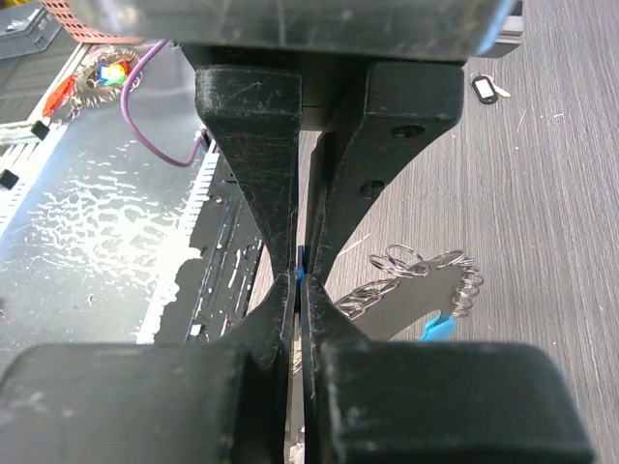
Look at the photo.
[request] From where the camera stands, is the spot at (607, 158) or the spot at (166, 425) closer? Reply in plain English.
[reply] The spot at (166, 425).
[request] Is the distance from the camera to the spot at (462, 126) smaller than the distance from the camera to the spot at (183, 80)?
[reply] Yes.
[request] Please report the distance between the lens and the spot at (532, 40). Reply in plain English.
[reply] 51.4 cm from the camera.
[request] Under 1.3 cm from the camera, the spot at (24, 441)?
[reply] No.
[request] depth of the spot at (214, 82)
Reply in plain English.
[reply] Around 7.8 cm.
